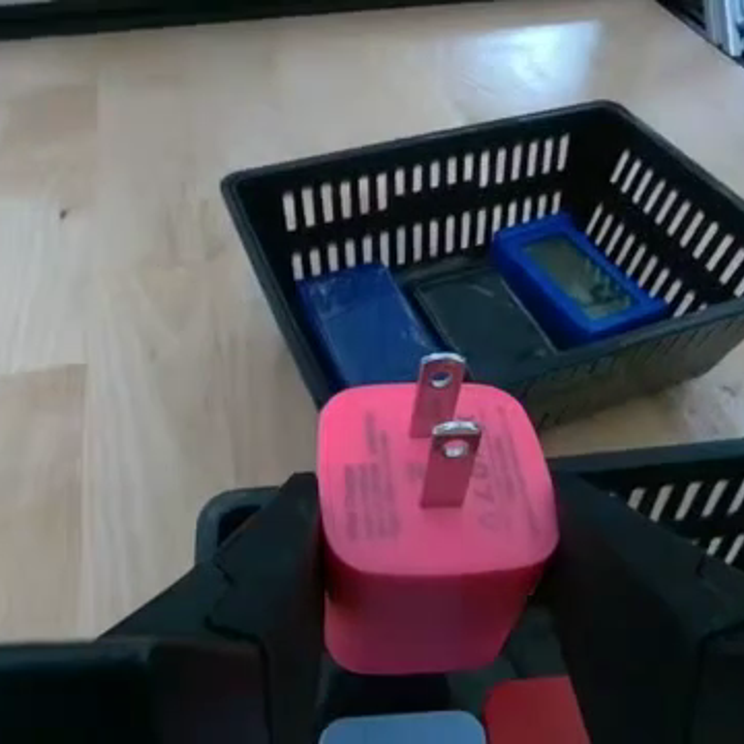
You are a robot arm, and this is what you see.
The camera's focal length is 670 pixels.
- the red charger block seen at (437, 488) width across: 3.2 cm.
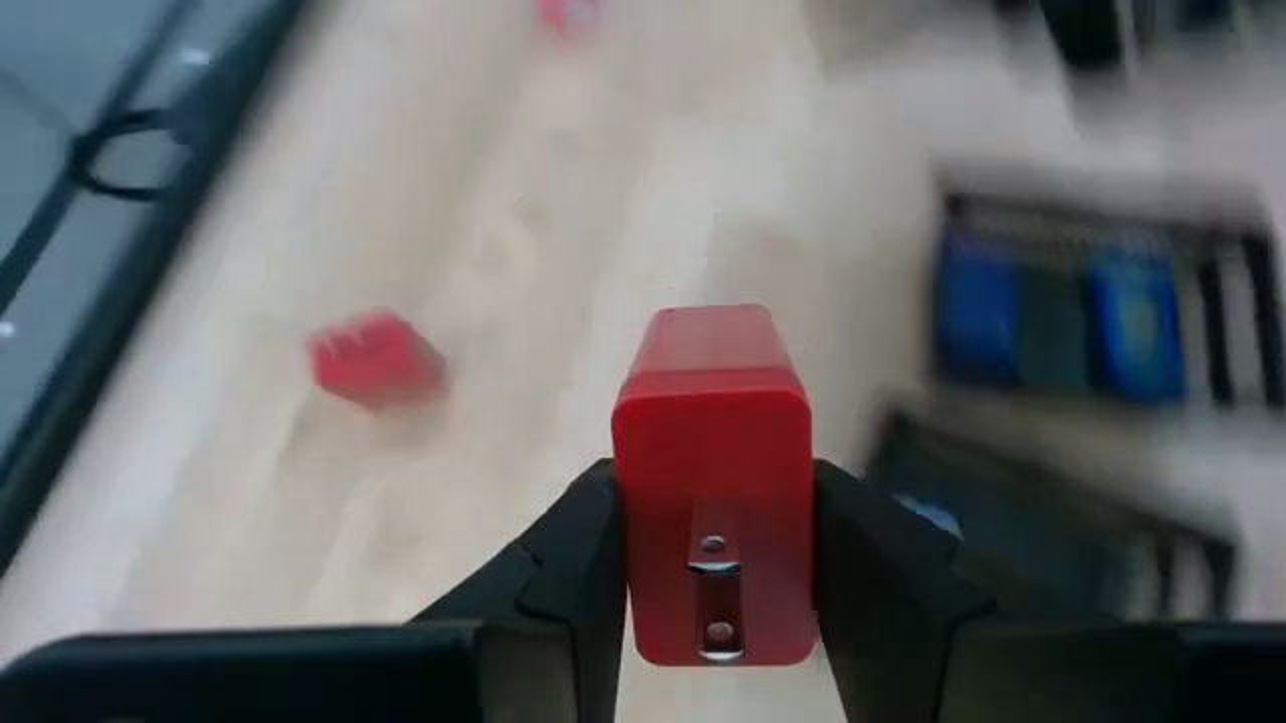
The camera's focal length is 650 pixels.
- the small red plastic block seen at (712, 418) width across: 2.7 cm.
